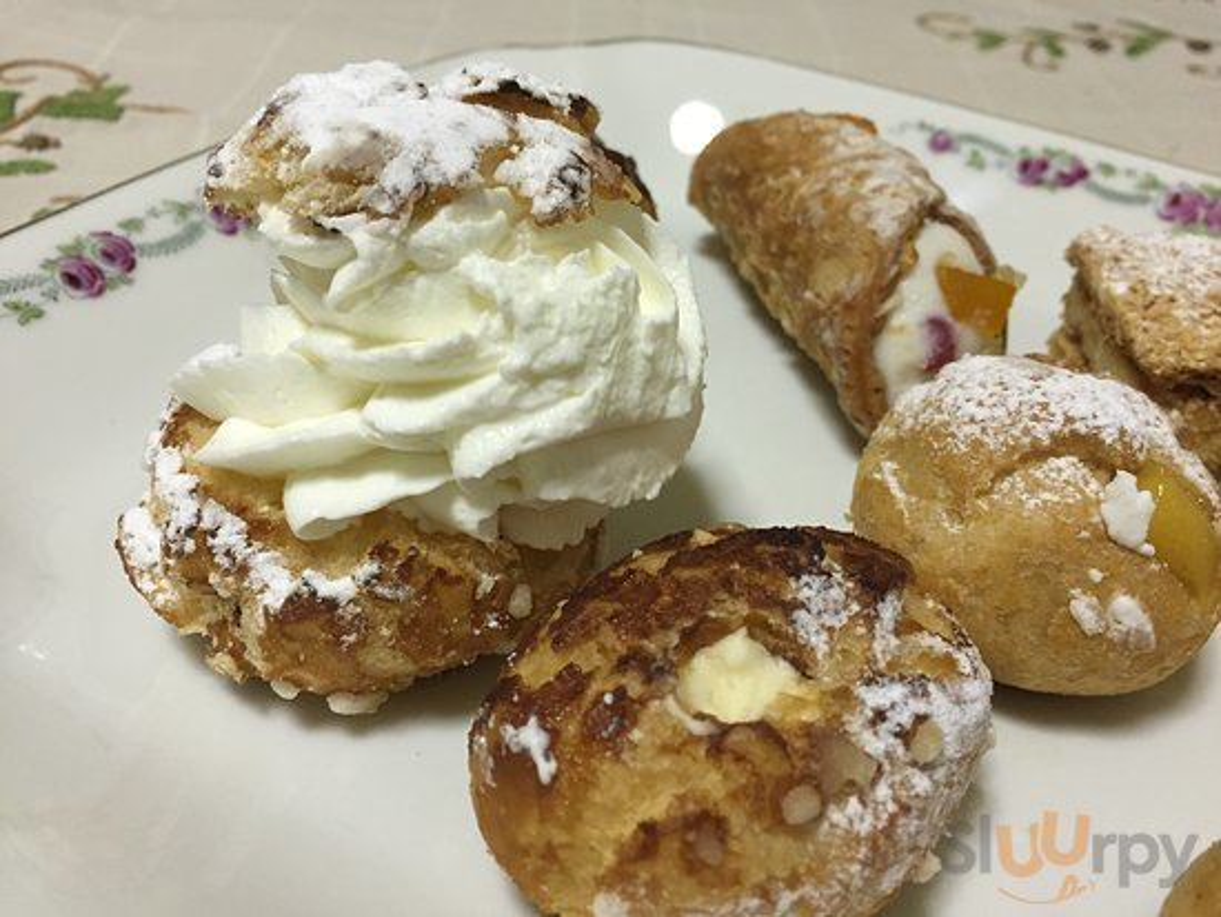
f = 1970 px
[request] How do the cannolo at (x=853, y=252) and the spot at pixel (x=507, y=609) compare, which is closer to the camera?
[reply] The spot at pixel (x=507, y=609).
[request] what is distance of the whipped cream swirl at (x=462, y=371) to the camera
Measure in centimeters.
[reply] About 18.2 cm.
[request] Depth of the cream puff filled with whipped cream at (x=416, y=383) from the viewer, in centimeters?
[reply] About 18.4 cm.
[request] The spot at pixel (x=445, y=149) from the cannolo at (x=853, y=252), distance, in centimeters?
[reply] About 6.4 cm.
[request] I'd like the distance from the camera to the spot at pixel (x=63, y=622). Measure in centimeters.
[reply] About 19.8 cm.
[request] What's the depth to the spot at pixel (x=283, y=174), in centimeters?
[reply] About 18.0 cm.
